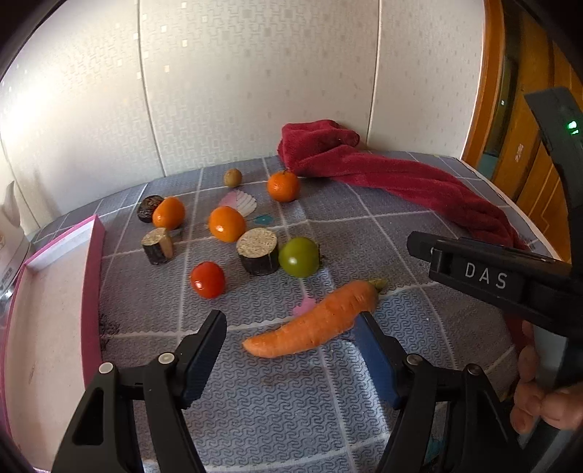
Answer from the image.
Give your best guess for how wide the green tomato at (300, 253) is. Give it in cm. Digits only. 3.2
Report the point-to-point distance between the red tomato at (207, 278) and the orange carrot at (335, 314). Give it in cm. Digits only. 9.7
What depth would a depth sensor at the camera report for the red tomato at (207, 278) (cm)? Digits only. 16.3
